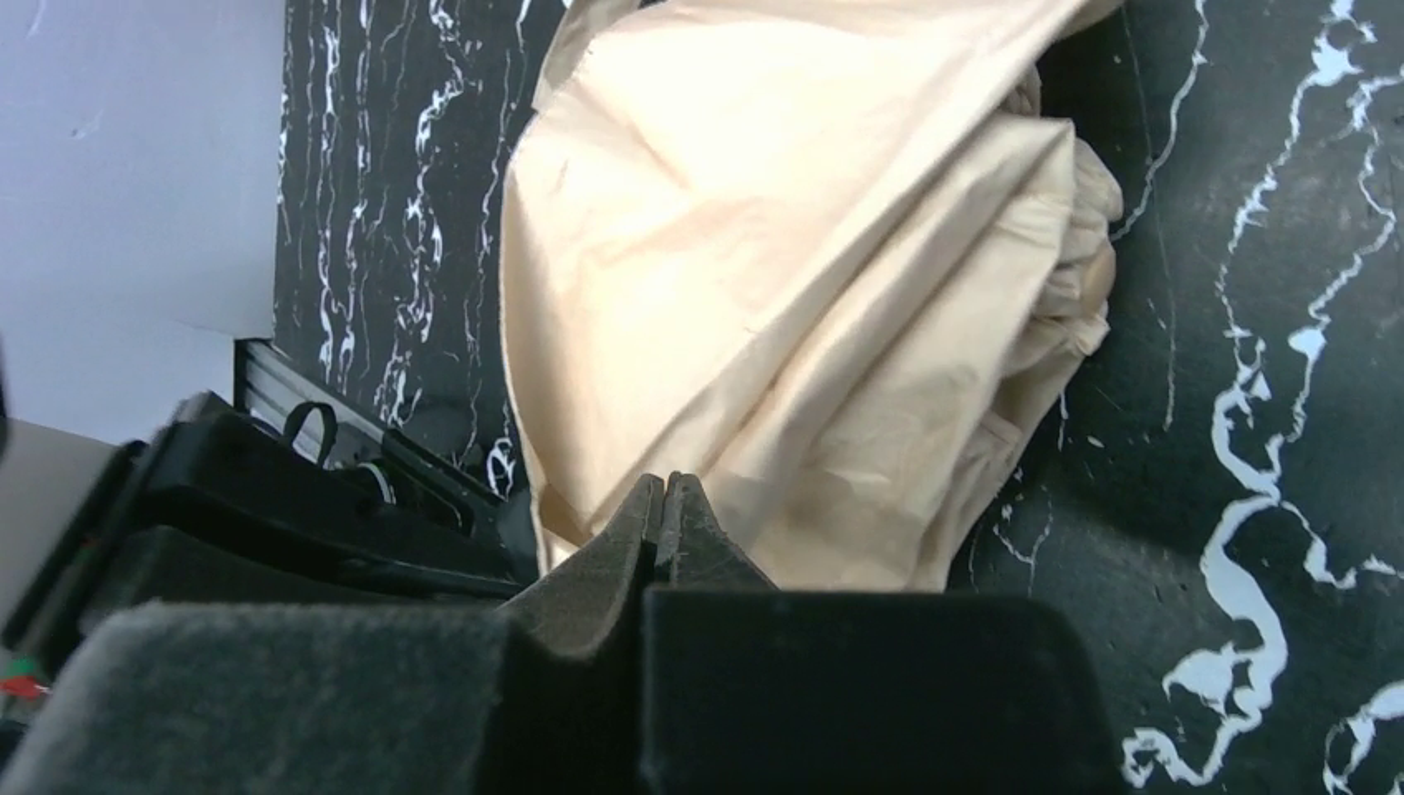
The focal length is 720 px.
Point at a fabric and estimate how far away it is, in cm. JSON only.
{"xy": [807, 252], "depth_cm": 15.9}
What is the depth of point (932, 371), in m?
0.168
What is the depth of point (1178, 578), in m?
0.206
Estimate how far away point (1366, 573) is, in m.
0.180
